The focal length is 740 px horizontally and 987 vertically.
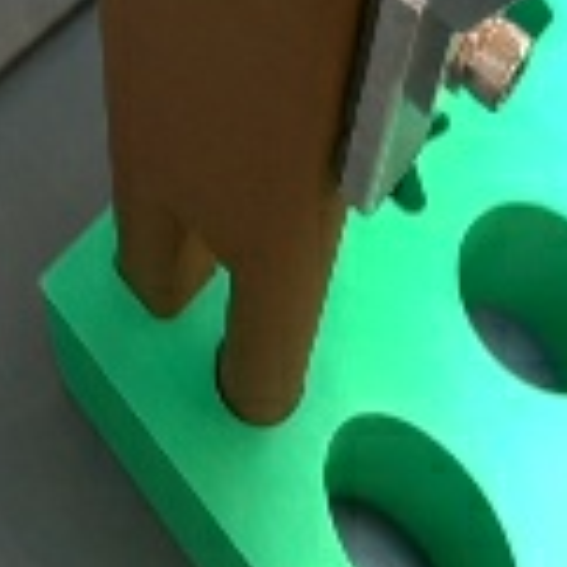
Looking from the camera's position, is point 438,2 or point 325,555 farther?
point 325,555

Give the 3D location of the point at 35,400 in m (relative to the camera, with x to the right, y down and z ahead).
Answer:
(-0.089, 0.032, 0.260)

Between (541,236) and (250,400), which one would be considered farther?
(541,236)

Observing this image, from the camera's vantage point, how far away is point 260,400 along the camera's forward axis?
0.202 m

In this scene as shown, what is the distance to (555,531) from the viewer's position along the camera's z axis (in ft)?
0.691

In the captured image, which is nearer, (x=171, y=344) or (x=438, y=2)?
(x=438, y=2)

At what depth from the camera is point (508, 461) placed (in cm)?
21.7

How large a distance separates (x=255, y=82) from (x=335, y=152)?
19mm

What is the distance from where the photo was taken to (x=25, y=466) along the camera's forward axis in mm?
250

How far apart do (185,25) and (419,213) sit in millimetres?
130

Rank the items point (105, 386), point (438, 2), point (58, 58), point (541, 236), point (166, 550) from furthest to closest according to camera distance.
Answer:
1. point (58, 58)
2. point (541, 236)
3. point (166, 550)
4. point (105, 386)
5. point (438, 2)

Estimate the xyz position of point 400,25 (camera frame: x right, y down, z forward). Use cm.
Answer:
(1.8, -2.9, 11.2)

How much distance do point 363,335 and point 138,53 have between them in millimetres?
103

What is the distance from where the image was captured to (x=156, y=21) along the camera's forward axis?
0.146 meters

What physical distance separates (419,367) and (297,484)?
47 mm

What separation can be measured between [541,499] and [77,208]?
18.6 cm

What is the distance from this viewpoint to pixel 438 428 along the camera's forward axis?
0.219 meters

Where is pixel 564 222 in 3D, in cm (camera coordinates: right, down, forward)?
(9.4, -1.6, 25.9)

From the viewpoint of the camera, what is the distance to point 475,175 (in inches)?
10.23

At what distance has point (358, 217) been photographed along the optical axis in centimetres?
24.6

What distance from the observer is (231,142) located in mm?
149

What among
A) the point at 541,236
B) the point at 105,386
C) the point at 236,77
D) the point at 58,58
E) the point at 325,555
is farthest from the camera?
the point at 58,58

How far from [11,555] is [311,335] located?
0.121 metres
